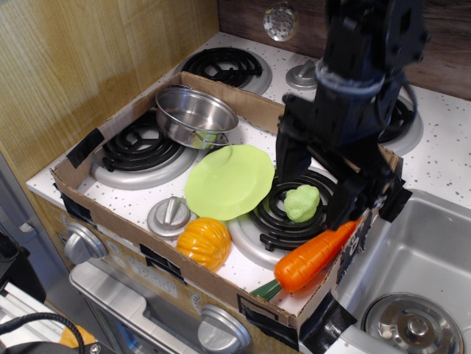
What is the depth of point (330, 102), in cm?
26.9
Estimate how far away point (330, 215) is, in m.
0.301
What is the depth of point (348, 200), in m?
0.278
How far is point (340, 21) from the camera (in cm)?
24.0
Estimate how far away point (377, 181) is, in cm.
26.3
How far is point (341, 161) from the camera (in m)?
0.299
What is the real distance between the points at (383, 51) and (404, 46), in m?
0.015
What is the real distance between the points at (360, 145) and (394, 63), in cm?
5.8
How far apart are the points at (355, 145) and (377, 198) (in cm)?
3.6
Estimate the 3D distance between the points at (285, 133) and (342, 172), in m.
0.051
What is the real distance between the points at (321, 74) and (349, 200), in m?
0.080
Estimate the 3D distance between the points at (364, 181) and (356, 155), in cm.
1.7
